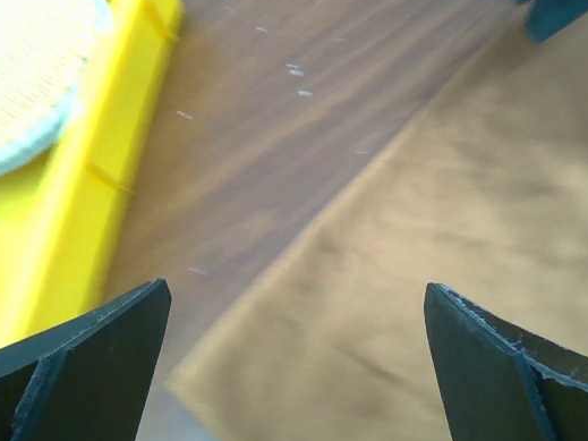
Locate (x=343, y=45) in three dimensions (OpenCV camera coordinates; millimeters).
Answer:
(35, -122, 306)

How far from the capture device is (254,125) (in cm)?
29.6

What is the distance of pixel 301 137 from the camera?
0.931 ft

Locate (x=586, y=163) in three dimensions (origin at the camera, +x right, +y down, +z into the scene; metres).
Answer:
(0.163, -0.032, 0.235)

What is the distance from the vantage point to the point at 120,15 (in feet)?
0.892

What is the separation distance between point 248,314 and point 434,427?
110 millimetres

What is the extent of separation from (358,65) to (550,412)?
266 mm

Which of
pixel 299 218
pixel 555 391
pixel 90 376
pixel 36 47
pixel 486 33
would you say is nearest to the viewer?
pixel 555 391

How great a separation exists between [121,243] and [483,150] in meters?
0.227

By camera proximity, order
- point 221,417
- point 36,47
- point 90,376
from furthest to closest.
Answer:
point 36,47 → point 221,417 → point 90,376

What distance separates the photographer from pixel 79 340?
96 mm

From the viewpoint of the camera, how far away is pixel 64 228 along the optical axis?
22.9 cm

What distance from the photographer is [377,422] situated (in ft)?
0.684

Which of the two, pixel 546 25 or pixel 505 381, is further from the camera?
pixel 546 25

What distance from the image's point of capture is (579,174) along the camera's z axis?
0.766 ft

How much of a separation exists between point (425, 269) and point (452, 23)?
0.577ft

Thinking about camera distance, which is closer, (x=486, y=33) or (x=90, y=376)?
(x=90, y=376)

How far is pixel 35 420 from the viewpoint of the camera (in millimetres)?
81

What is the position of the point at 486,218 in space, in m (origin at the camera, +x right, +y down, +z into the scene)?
(0.106, -0.001, 0.236)

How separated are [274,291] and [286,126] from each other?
0.110 m

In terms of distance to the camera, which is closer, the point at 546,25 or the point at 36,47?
the point at 546,25

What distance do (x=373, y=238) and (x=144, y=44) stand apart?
20.2cm

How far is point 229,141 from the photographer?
11.61 inches
